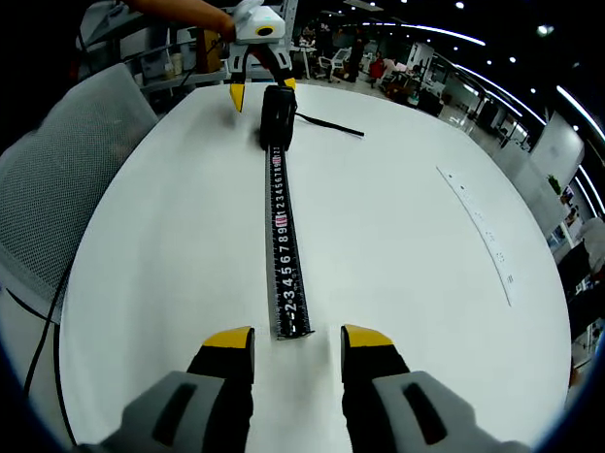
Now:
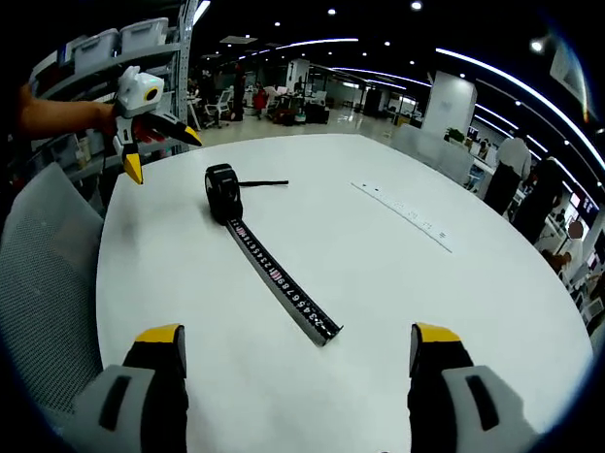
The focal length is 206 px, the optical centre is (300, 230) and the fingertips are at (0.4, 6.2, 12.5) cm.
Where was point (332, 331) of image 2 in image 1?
[299, 329]
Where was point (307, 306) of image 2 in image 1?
[291, 277]
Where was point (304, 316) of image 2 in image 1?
[277, 289]
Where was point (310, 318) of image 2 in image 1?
[283, 295]
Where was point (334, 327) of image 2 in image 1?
[304, 325]
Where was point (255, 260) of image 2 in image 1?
[270, 195]
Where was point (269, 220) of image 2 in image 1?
[318, 163]
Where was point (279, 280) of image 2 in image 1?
[280, 229]
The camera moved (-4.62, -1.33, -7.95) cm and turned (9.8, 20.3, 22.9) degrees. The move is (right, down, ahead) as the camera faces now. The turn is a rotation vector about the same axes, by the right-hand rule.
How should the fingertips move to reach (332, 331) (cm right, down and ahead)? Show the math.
In image 1: (299, 329)
Lens distortion: small
With the camera's turn undone = (299, 329) rotated by (-9.8, -20.3, -22.9) degrees = (274, 387)
Shift in x = 274 − 332 = -58 px
Pixels from centre = 274 − 300 = -26 px
Depth = (focal length × move right − pixels from centre × move ahead) ÷ shift = (206 × (-4.62) − (-26) × (-7.95)) ÷ (-58) = (-951.72 − 206.7) ÷ (-58) = -1158.42 ÷ (-58) = 20.0 cm
Right of the camera ≈ 3.5 cm
Down from the camera ≈ 10.8 cm
From the fingertips = (right, down, depth) − fingertips = (3.5, 10.8, 20.0) − (0.4, 6.2, 12.5) = (3.1, 4.6, 7.5) cm
Between the fingers? no
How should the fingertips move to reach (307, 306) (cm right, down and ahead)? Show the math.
In image 1: (291, 277)
Lens distortion: small
With the camera's turn undone = (291, 277) rotated by (-9.8, -20.3, -22.9) degrees = (243, 335)
Shift in x = 243 − 307 = -64 px
Pixels from centre = 243 − 300 = -57 px
Depth = (focal length × move right − pixels from centre × move ahead) ÷ shift = (206 × (-4.62) − (-57) × (-7.95)) ÷ (-64) = (-951.72 − 453.15) ÷ (-64) = -1404.87 ÷ (-64) = 22.0 cm
Right of the camera ≈ 0.8 cm
Down from the camera ≈ 8.4 cm
From the fingertips = (right, down, depth) − fingertips = (0.8, 8.4, 22.0) − (0.4, 6.2, 12.5) = (0.4, 2.2, 9.5) cm
Between the fingers? no
